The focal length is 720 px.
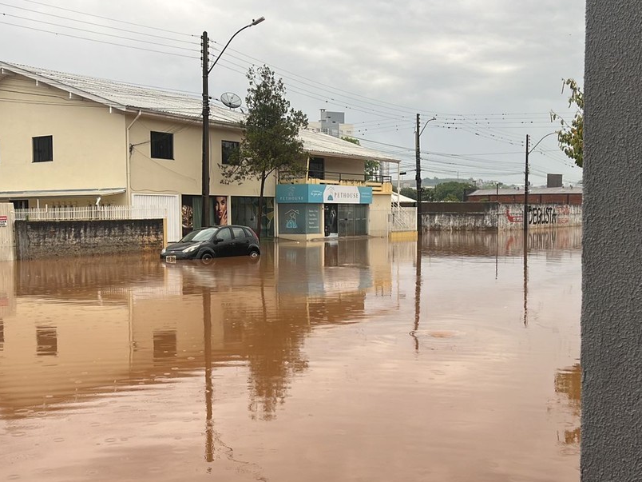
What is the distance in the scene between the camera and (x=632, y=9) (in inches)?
93.3

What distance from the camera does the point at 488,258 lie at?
1108 inches

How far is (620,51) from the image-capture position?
239 centimetres

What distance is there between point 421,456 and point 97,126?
2939 centimetres

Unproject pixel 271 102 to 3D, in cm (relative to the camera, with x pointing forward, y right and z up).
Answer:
(3767, -257, 721)

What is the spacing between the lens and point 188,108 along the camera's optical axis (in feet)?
125

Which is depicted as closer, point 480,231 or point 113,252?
point 113,252

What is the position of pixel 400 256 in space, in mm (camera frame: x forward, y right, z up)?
(29573, 3220, -620)

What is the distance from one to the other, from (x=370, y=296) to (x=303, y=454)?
1021 cm

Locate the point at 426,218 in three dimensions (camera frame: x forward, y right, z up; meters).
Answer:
(62.23, 8.94, 1.90)

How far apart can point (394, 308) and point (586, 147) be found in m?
11.5

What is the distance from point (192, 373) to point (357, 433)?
2.82 m

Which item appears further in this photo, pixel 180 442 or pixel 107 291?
pixel 107 291

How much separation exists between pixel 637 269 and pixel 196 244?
23345 millimetres

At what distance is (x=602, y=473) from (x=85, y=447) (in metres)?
4.37

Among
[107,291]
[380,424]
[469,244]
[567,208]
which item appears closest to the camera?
[380,424]

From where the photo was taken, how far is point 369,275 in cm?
2082

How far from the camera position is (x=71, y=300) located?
573 inches

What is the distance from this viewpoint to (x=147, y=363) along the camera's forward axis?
8.77 m

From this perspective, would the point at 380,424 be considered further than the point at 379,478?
Yes

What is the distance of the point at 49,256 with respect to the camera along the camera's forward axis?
26.1 metres

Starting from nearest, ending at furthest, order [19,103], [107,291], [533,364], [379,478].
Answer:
[379,478] < [533,364] < [107,291] < [19,103]

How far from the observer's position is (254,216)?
40.8 metres
